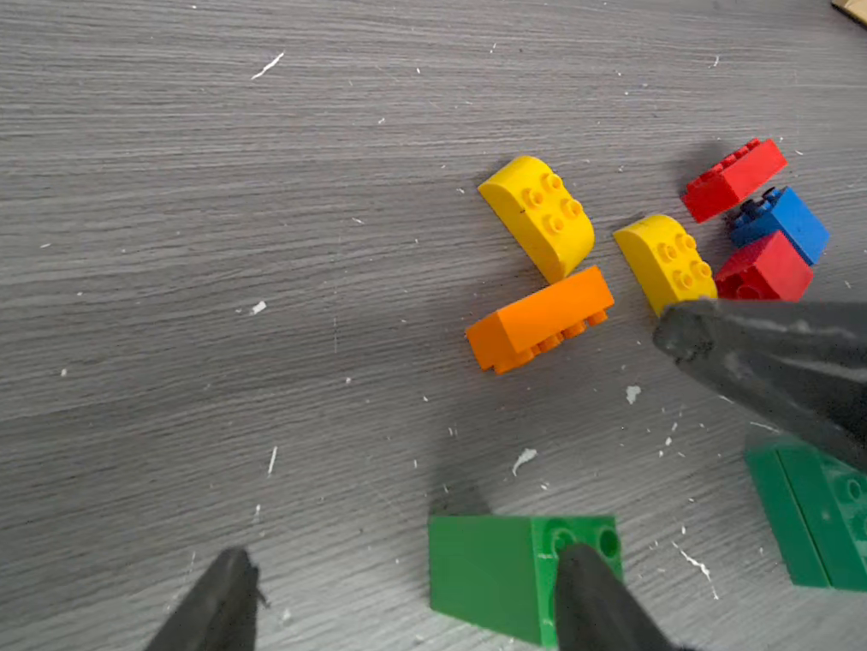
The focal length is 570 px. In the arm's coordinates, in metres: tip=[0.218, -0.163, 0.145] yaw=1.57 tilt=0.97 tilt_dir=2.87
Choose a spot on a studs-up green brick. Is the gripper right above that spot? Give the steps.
Studs-up green brick: at (493, 558)
Going straight down, the gripper lands at: (261, 568)
Gap right in the image: about 0.065 m
Gap up in the image: about 0.003 m
Image right, in the arm's axes = (cos(yaw), sin(yaw)) = (cos(1.57), sin(1.57)) = (0.001, 1.000)
Image up, in the arm's axes = (-sin(yaw), cos(yaw)) = (-1.000, 0.001)
Move = gap right * image right + gap up * image up = 0.065 * (0.001, 1.000) + 0.003 * (-1.000, 0.001) = (-0.003, 0.065) m
Target = tip + move = (0.218, -0.163) + (-0.003, 0.065) = (0.215, -0.098) m
Distance to move = sqrt((-0.003)^2 + 0.065^2) = 0.065 m
Lined up (within 0.02 m)? 0.065 >= 0.02, so no
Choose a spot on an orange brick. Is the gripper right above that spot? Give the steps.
Orange brick: at (527, 329)
Going straight down, the gripper lands at: (261, 568)
Gap right in the image: about 0.099 m
Gap up in the image: about 0.086 m
Image right, in the arm's axes = (cos(yaw), sin(yaw)) = (cos(1.57), sin(1.57)) = (0.001, 1.000)
Image up, in the arm's axes = (-sin(yaw), cos(yaw)) = (-1.000, 0.001)
Move = gap right * image right + gap up * image up = 0.099 * (0.001, 1.000) + 0.086 * (-1.000, 0.001) = (-0.086, 0.099) m
Target = tip + move = (0.218, -0.163) + (-0.086, 0.099) = (0.132, -0.064) m
Distance to move = sqrt((-0.086)^2 + 0.099^2) = 0.131 m
Lined up (within 0.02 m)? 0.131 >= 0.02, so no
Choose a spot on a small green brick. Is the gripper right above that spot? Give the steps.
Small green brick: at (852, 525)
Going straight down, the gripper lands at: (261, 568)
Gap right in the image: about 0.258 m
Gap up in the image: about 0.015 m
Image right, in the arm's axes = (cos(yaw), sin(yaw)) = (cos(1.57), sin(1.57)) = (0.001, 1.000)
Image up, in the arm's axes = (-sin(yaw), cos(yaw)) = (-1.000, 0.001)
Move = gap right * image right + gap up * image up = 0.258 * (0.001, 1.000) + 0.015 * (-1.000, 0.001) = (-0.015, 0.258) m
Target = tip + move = (0.218, -0.163) + (-0.015, 0.258) = (0.203, 0.095) m
Distance to move = sqrt((-0.015)^2 + 0.258^2) = 0.258 m
Lined up (within 0.02 m)? 0.258 >= 0.02, so no
